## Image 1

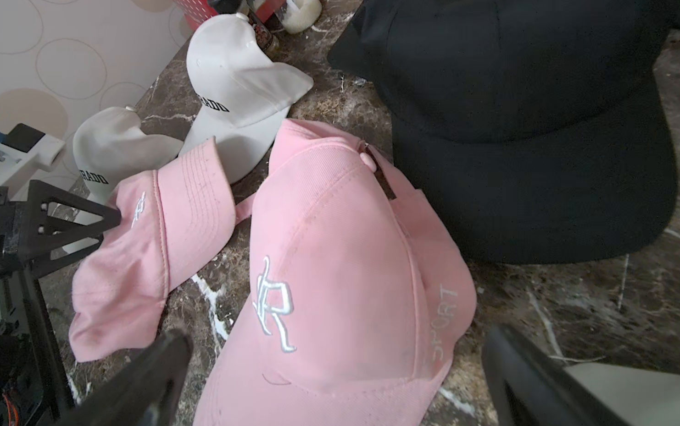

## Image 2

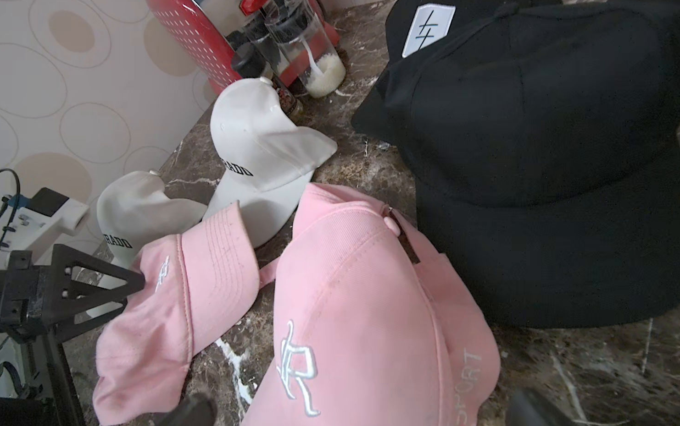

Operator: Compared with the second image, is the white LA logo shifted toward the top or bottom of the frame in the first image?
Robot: Top
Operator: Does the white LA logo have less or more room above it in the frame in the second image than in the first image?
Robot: More
